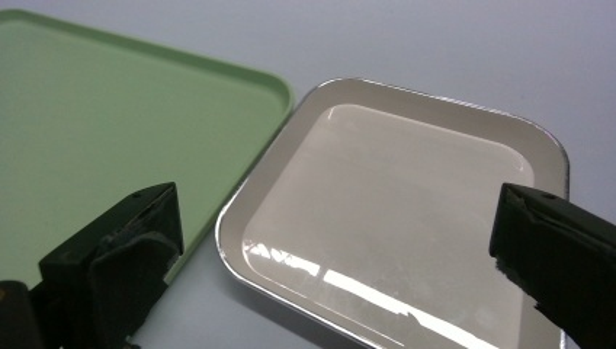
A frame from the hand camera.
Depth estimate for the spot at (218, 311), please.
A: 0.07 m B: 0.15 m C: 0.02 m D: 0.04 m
B: 0.15 m
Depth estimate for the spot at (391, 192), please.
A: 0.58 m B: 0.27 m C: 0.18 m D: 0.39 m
C: 0.18 m
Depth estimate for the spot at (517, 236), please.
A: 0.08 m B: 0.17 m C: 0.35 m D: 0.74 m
A: 0.08 m
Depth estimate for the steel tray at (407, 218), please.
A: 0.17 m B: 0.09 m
A: 0.17 m
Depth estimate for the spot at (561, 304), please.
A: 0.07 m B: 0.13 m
A: 0.07 m
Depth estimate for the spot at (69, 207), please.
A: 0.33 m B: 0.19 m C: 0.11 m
B: 0.19 m
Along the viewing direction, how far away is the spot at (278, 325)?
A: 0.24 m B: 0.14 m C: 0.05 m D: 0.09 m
B: 0.14 m
